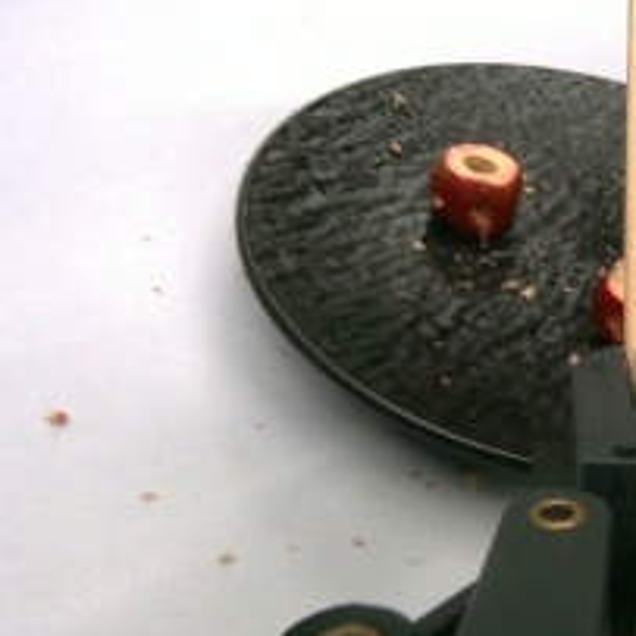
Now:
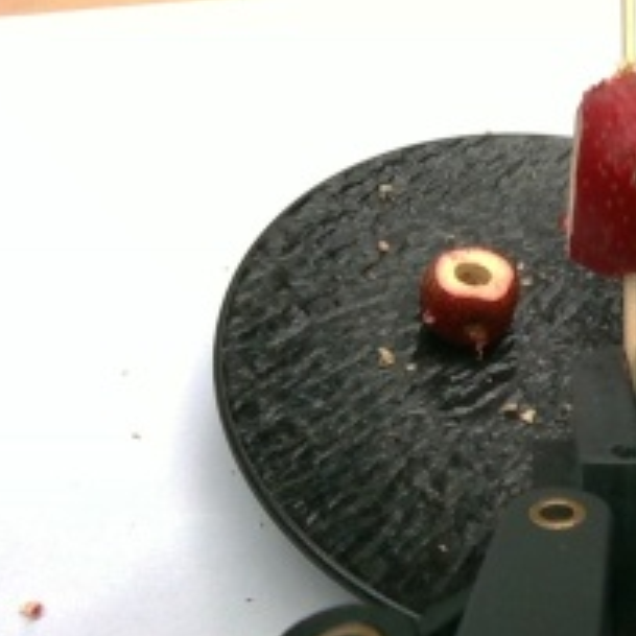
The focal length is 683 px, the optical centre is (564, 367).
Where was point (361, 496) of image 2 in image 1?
[370, 335]
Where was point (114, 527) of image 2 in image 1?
[134, 360]
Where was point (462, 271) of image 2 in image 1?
[469, 162]
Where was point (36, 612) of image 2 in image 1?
[60, 419]
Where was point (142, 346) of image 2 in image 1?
[164, 219]
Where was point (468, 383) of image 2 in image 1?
[472, 264]
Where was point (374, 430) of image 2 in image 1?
[382, 290]
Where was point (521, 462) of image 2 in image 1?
[522, 330]
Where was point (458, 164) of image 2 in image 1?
[468, 86]
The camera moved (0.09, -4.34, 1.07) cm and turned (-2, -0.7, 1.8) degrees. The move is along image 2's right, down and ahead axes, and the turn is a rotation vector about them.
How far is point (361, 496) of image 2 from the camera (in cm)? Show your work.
Same point in image 1: (370, 335)
Lens distortion: small
Corrected for the turn = (370, 335) rotated by (2, 0.7, -1.8) degrees = (377, 317)
Shift in y = 317 − 496 = -179 px
Pixels from centre = 317 − 367 = -50 px
Depth = (focal length × move down − pixels from centre × move ahead) ÷ shift = (683 × (-4.34) − (-50) × 1.07) ÷ (-179) = (-2964.22 − (-53.5)) ÷ (-179) = -2910.72 ÷ (-179) = 16.3 cm
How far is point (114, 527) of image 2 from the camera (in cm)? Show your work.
Same point in image 1: (134, 360)
Lens distortion: small
Corrected for the turn = (134, 360) rotated by (2, 0.7, -1.8) degrees = (145, 350)
Shift in y = 350 − 527 = -177 px
Pixels from centre = 350 − 367 = -17 px
Depth = (focal length × move down − pixels from centre × move ahead) ÷ shift = (683 × (-4.34) − (-17) × 1.07) ÷ (-177) = (-2964.22 − (-18.19)) ÷ (-177) = -2946.03 ÷ (-177) = 16.6 cm
